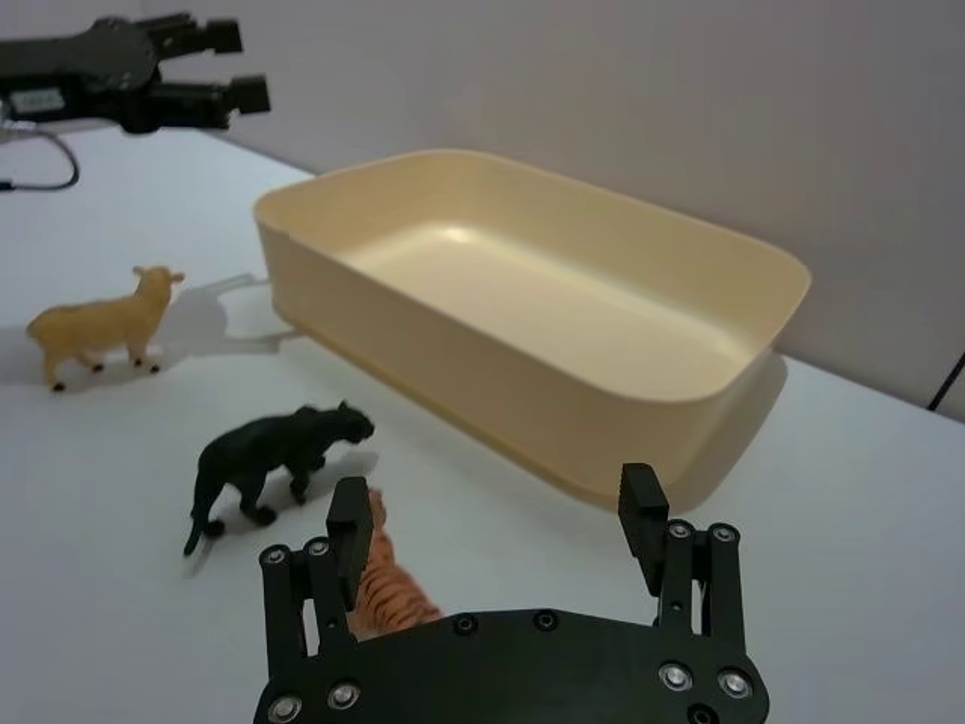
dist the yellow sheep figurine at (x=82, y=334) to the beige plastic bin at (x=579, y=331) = 340 millimeters
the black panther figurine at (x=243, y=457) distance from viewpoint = 272 millimeters
